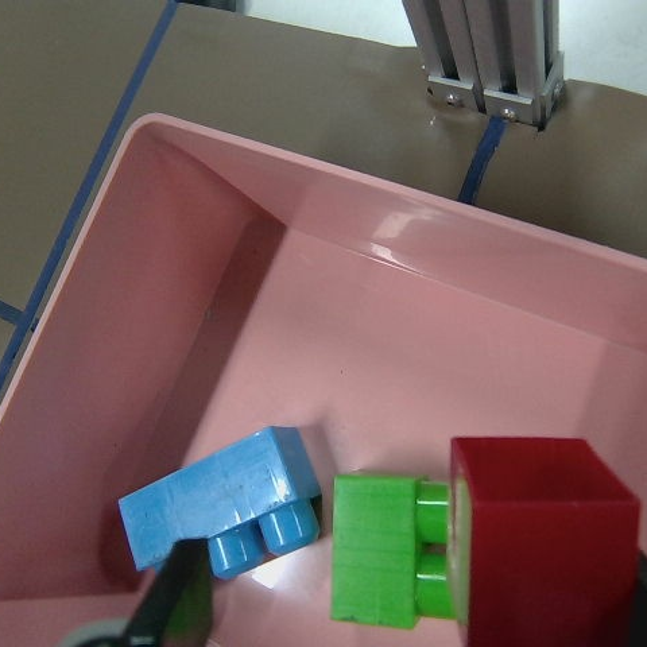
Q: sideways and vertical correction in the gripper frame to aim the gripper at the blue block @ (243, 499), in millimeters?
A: 64 millimeters left / 42 millimeters down.
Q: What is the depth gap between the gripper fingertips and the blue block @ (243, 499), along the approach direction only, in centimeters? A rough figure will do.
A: About 14 centimeters.
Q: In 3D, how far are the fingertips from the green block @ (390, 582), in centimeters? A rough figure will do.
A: About 12 centimeters.
